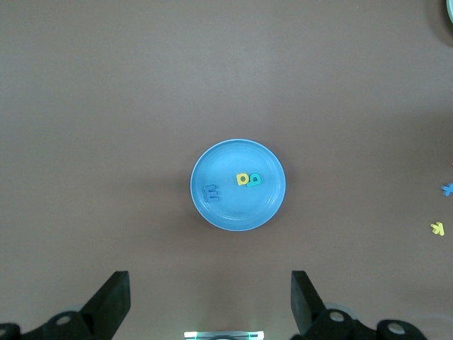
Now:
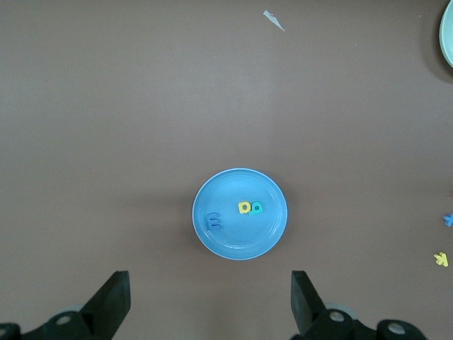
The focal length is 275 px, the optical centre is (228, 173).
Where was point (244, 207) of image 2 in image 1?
[242, 178]
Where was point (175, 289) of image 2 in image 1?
[175, 261]
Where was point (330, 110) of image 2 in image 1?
[329, 79]
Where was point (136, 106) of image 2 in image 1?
[131, 77]
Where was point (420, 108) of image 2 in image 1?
[423, 75]
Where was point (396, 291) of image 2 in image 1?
[393, 260]
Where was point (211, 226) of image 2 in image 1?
[209, 198]
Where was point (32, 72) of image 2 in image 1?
[20, 41]
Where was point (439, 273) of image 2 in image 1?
[436, 243]
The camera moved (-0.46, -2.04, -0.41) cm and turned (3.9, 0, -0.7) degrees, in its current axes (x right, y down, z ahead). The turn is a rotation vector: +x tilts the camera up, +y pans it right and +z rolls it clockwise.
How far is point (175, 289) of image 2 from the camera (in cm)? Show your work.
Same point in image 1: (175, 261)
Lens distortion: small
Without the rotation = (175, 261) rotated by (-3.9, 0, 0.7) degrees = (172, 281)
Disparity in y = 281 - 289 = -8 px, too small to triangulate
Depth by eye ≈ 61.8 cm
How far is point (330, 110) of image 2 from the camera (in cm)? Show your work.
Same point in image 1: (329, 79)
Lens distortion: small
Without the rotation = (329, 79) rotated by (-3.9, 0, 0.7) degrees = (328, 101)
Disparity in y = 101 - 110 = -9 px, too small to triangulate
Depth by eye ≈ 57.3 cm
